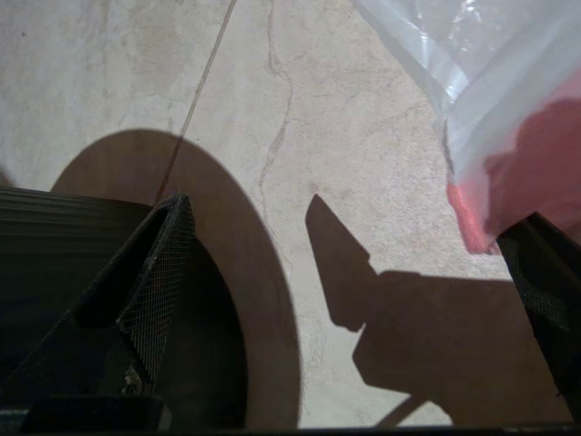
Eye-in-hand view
1. Is pixel (x=11, y=350) located more distant from the camera compared to pixel (x=206, y=128)?
No
2. whats closer to the camera the bin at (x=16, y=241) or pixel (x=325, y=354)
The bin at (x=16, y=241)
3. is pixel (x=78, y=278) behind pixel (x=333, y=295) depth-wise
No
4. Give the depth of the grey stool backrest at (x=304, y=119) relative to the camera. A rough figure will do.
Grey stool backrest not visible
